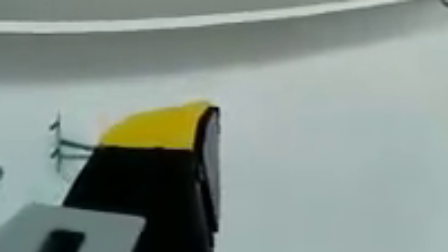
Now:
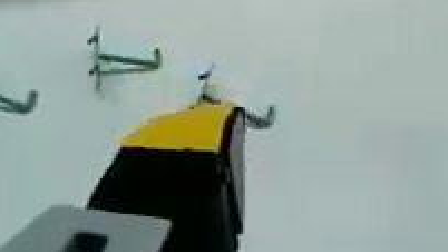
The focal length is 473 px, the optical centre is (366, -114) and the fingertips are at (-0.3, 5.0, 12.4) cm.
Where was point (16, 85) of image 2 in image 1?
out of view
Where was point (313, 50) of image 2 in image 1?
[261, 145]
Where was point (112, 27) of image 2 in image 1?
[73, 116]
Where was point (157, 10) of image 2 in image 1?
[114, 100]
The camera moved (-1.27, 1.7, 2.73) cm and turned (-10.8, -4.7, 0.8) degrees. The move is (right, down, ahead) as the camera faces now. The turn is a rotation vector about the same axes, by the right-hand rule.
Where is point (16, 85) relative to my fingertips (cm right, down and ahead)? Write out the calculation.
Match in image 1: out of view, so can't triangulate
Estimated depth ≈ 19.4 cm
Right of the camera ≈ -19.7 cm
Down from the camera ≈ 11.2 cm
Offset = (right, down, depth) - fingertips = (-19.7, 11.2, 19.4) - (-0.3, 5.0, 12.4) = (-19.4, 6.2, 7.0) cm
Is that point where the fingertips would close? no
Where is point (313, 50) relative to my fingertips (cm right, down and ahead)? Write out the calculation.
Match in image 1: (261, 145)
Lens distortion: too large to triangulate
Estimated depth ≈ 28.7 cm
Right of the camera ≈ -3.4 cm
Down from the camera ≈ 10.4 cm
Offset = (right, down, depth) - fingertips = (-3.4, 10.4, 28.7) - (-0.3, 5.0, 12.4) = (-3.1, 5.4, 16.3) cm
Is that point where the fingertips would close? no
